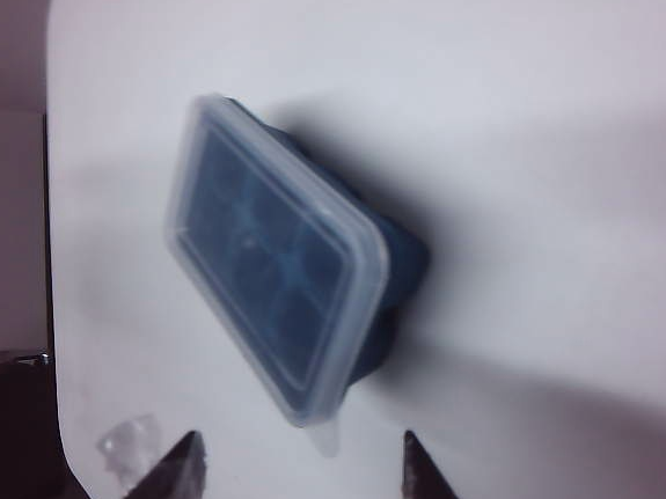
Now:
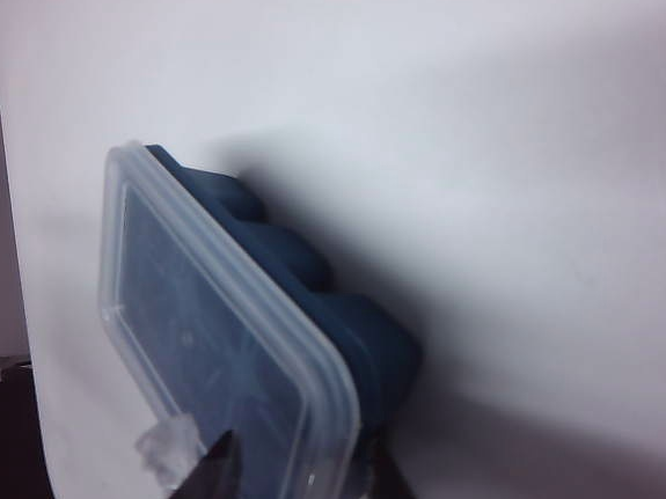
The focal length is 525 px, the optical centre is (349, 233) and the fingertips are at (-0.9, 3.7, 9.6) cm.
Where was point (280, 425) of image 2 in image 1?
[320, 297]
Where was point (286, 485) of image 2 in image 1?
[326, 330]
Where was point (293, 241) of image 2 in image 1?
[332, 176]
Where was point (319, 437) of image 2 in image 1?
[356, 285]
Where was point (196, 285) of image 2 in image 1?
[254, 203]
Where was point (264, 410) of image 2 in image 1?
[308, 290]
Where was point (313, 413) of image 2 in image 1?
[351, 268]
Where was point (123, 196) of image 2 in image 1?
[201, 137]
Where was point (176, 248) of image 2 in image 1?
[247, 172]
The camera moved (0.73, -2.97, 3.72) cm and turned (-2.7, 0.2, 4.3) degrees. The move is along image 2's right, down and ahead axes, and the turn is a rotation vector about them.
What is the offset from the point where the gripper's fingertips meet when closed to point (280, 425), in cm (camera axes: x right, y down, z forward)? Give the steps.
Match in image 1: (320, 297)
Lens distortion: small
With the camera's turn undone = (320, 297) rotated by (2.7, -0.2, -4.3) degrees = (322, 274)
Parallax in y = 274 − 425 = -151 px
Pixels from centre = 274 − 233 = 41 px
Depth = (focal length × move down − pixels from centre × move ahead) / parallax = (525 × (-2.97) − 41 × 3.72) / (-151) = (-1559.25 − 152.52) / (-151) = -1711.77 / (-151) = 11.3 cm
Right of the camera = (x − centre x) × depth / focal length = (280 − 349) × 11.3 / 525 = -1.5 cm
Down from the camera = (y − centre y) × depth / focal length = (425 − 233) × 11.3 / 525 = 4.1 cm
From the fingertips = (right, down, depth) − fingertips = (-1.5, 4.1, 11.3) − (-0.9, 3.7, 9.6) = (-0.6, 0.4, 1.7) cm
Would the fingertips close on that exact spot? maybe
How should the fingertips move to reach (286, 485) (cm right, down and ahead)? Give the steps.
Match in image 1: (326, 330)
Lens distortion: small
With the camera's turn undone = (326, 330) rotated by (2.7, -0.2, -4.3) degrees = (331, 306)
Parallax in y = 306 − 485 = -179 px
Pixels from centre = 306 − 233 = 73 px
Depth = (focal length × move down − pixels from centre × move ahead) / parallax = (525 × (-2.97) − 73 × 3.72) / (-179) = (-1559.25 − 271.56) / (-179) = -1830.81 / (-179) = 10.2 cm
Right of the camera = (x − centre x) × depth / focal length = (286 − 349) × 10.2 / 525 = -1.2 cm
Down from the camera = (y − centre y) × depth / focal length = (485 − 233) × 10.2 / 525 = 4.9 cm
From the fingertips = (right, down, depth) − fingertips = (-1.2, 4.9, 10.2) − (-0.9, 3.7, 9.6) = (-0.3, 1.2, 0.6) cm
Would the fingertips close on that exact spot? maybe
